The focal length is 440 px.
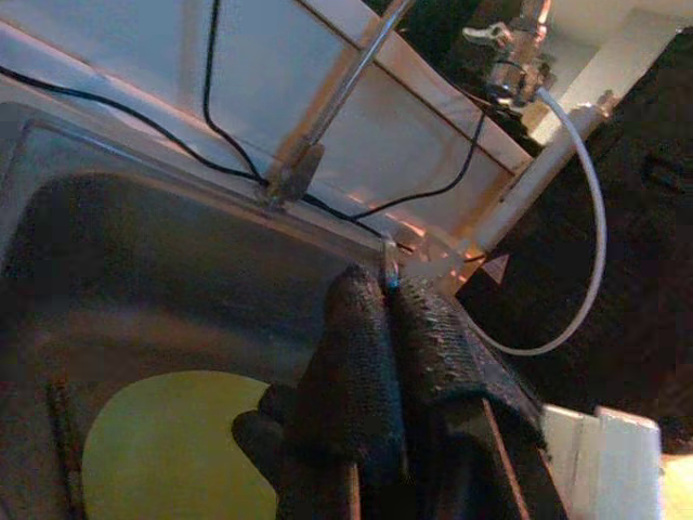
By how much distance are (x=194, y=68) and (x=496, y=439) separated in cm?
46.3

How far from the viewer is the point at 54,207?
31.5 centimetres

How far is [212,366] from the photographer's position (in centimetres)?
47.0

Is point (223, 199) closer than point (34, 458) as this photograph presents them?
No

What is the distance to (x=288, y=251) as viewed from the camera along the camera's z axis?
1.622 feet

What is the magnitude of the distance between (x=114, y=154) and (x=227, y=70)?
145 millimetres

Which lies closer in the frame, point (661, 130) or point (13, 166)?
point (13, 166)

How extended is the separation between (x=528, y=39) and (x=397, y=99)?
0.25 m

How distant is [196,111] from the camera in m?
0.46

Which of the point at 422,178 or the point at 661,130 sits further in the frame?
the point at 422,178

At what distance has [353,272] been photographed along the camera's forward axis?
8.7 centimetres

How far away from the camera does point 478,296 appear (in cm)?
60.4

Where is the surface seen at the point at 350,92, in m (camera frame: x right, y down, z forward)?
(0.001, -0.177, 0.458)

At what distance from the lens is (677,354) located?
437 mm

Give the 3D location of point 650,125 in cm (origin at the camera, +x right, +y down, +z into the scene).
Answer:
(34.3, -15.6, 49.7)

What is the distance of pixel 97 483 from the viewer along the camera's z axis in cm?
30.8

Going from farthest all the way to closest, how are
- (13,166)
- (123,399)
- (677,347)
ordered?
(677,347)
(123,399)
(13,166)

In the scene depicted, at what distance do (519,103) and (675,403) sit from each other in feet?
1.16

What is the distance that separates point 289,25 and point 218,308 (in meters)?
0.30

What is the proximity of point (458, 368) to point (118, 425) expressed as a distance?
35.9 cm

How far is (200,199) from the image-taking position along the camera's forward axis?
1.375 ft

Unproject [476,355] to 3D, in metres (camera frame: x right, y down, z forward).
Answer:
(0.019, 0.014, 0.066)

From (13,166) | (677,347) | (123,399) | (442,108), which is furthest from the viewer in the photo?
(442,108)
